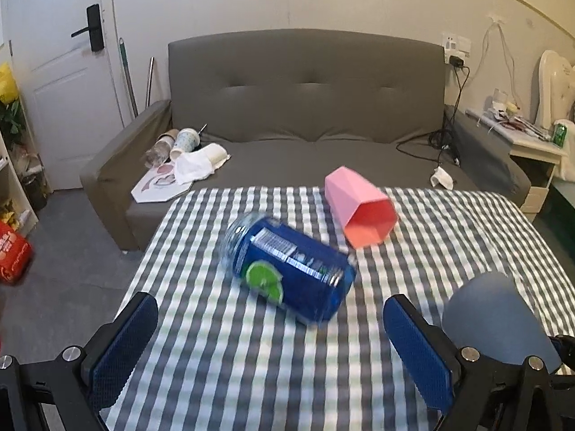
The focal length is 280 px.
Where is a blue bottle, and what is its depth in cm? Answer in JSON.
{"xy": [296, 271], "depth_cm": 20.2}
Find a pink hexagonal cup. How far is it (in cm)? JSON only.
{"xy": [365, 214], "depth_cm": 30.3}
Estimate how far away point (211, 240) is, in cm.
32.3
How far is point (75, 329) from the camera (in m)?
0.757
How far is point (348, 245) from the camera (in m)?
0.305
